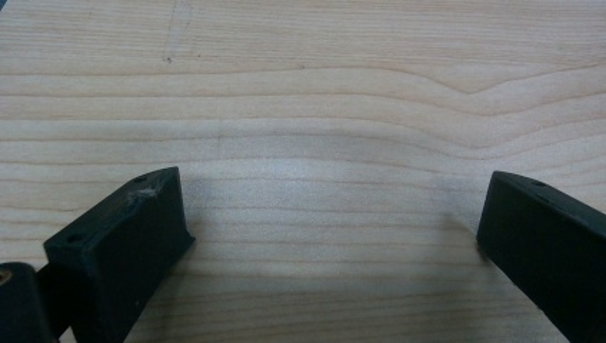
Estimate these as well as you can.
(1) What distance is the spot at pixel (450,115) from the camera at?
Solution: 11.4 cm
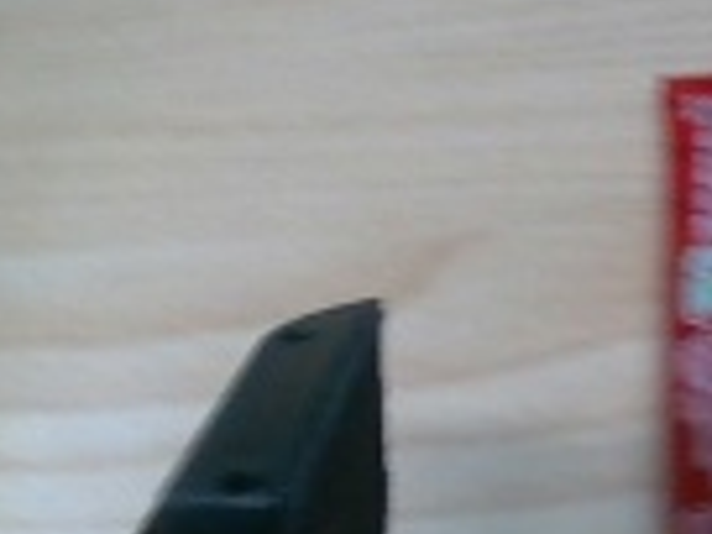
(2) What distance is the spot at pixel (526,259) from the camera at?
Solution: 16.8 cm
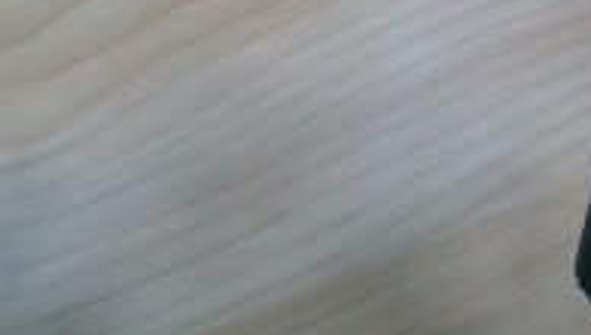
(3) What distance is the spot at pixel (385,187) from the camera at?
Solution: 13.3 cm
